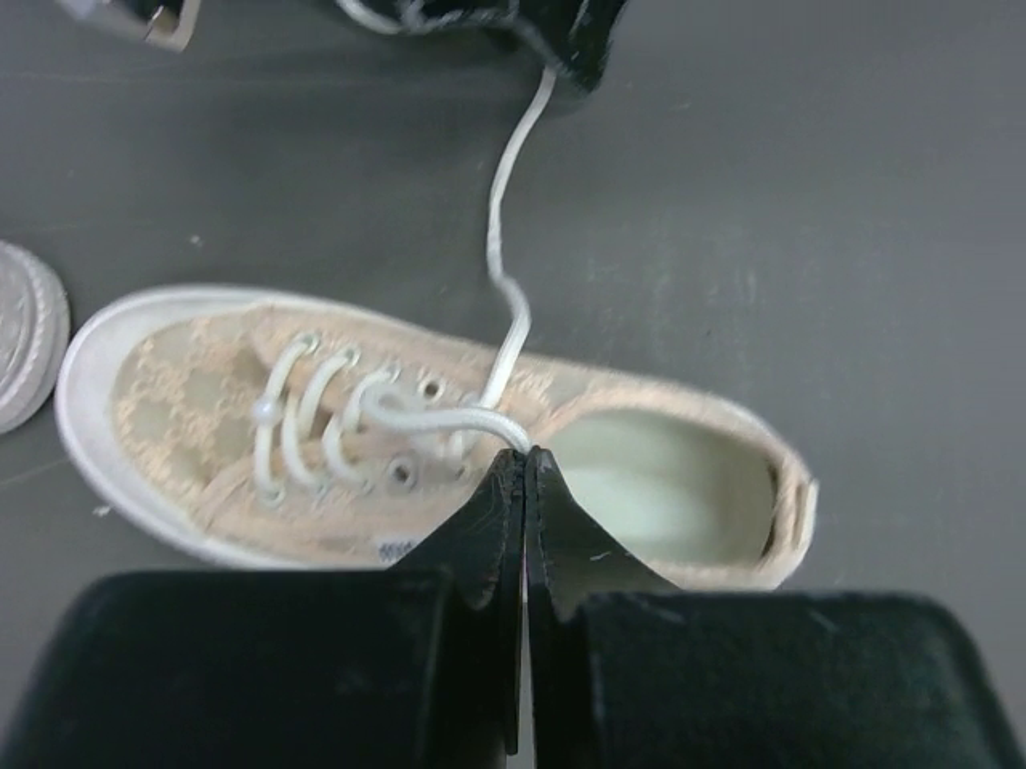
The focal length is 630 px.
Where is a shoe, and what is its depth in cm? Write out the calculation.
Pixel: (34, 303)
Opposite edges: (34, 257), (34, 412)
Apparent size = 412 - 257 = 155 px
Physical size ≈ 6.1 cm
Depth = focal length × physical size / apparent size = 630 × 6.1 / 155 = 24.8 cm
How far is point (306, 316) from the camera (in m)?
0.202
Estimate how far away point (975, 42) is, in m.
0.263
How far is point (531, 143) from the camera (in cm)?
26.2
